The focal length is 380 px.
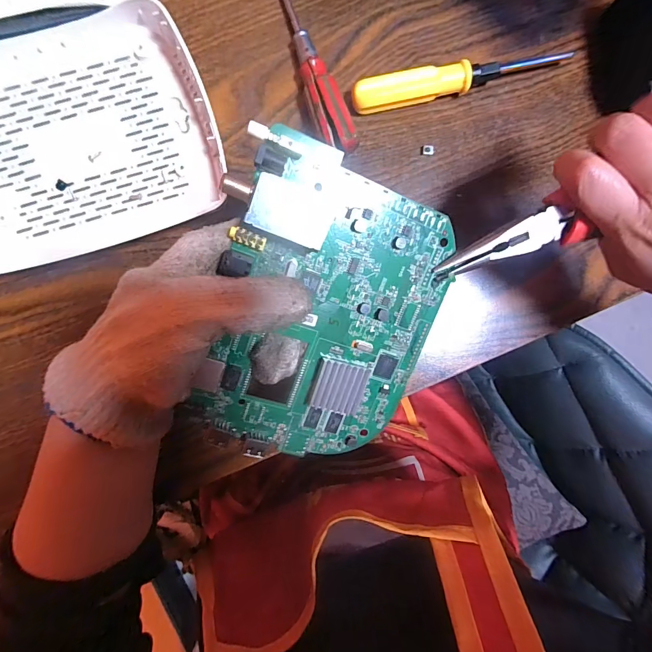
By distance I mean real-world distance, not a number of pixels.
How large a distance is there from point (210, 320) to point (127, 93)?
18.9 cm

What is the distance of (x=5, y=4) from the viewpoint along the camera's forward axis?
0.779 feet

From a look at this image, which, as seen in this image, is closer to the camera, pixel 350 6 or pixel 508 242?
pixel 508 242

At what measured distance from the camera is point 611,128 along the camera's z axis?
0.574 ft

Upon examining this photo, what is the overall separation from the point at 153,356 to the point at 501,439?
546 mm

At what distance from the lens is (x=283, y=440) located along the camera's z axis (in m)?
0.218

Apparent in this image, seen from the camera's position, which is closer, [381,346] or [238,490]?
[381,346]

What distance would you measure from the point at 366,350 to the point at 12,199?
0.824 feet

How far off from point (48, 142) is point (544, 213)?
11.93 inches

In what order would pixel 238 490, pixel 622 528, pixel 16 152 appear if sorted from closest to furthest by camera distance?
pixel 16 152, pixel 238 490, pixel 622 528

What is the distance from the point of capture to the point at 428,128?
27.5 cm

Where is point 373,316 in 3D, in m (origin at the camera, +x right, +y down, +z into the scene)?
(0.026, -0.005, 0.210)

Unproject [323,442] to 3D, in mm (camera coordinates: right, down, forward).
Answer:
(-2, 69, 224)

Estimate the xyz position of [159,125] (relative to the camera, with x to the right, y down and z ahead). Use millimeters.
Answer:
(-111, -134, 253)

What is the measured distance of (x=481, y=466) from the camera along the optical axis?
0.420 meters

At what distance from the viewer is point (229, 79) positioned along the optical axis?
26.0 centimetres

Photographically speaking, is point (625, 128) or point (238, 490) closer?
point (625, 128)

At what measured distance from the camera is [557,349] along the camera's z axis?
50.2cm

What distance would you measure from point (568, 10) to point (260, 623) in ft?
1.549

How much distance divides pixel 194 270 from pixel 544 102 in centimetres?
28.2

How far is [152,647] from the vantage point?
0.869 feet

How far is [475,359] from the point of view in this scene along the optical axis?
0.288m

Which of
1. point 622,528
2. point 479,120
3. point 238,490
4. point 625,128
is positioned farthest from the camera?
point 622,528
